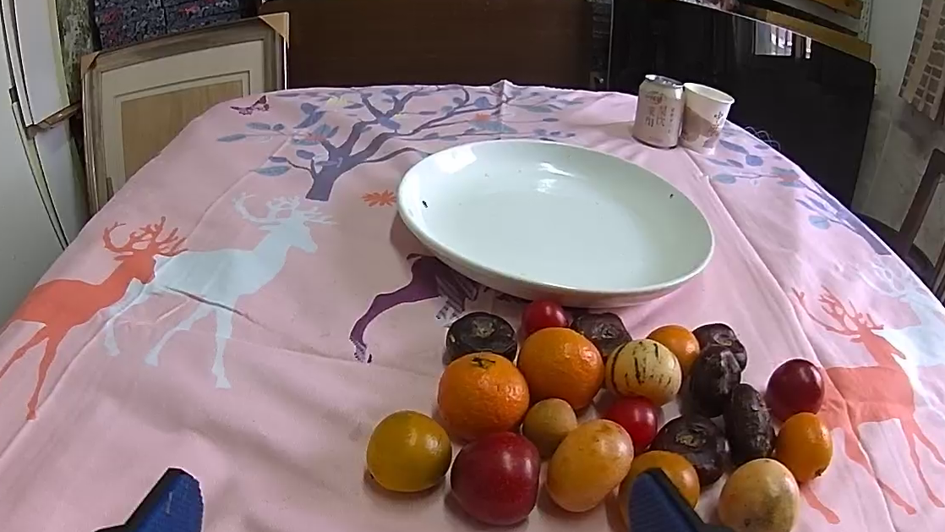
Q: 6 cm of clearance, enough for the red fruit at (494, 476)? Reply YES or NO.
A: YES
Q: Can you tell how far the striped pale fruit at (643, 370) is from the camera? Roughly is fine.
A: The striped pale fruit at (643, 370) sits about 24 cm away.
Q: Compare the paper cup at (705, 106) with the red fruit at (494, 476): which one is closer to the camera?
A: Going with the red fruit.
